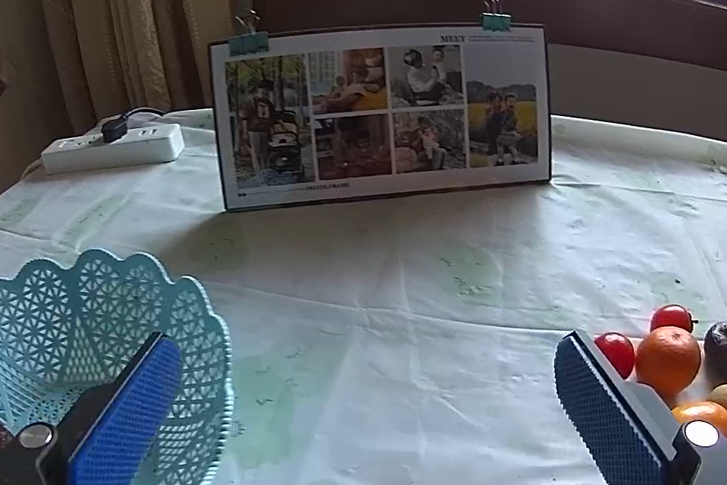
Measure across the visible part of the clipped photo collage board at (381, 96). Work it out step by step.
Real size ≈ 14.0 cm
Endpoints: (375, 29), (391, 195)
Apparent size = sqrt((391 - 375)^2 + (195 - 29)^2) = 167 px
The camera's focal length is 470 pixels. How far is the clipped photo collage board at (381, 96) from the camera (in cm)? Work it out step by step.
Depth = focal length * real size / apparent size = 470 * 14.0 / 167 = 39.4 cm
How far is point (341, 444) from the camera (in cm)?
20.3
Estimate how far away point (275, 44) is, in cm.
36.1
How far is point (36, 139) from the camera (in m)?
0.737
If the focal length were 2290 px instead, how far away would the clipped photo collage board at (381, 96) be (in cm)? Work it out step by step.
Depth = focal length * real size / apparent size = 2290 * 14.0 / 167 = 192.0 cm
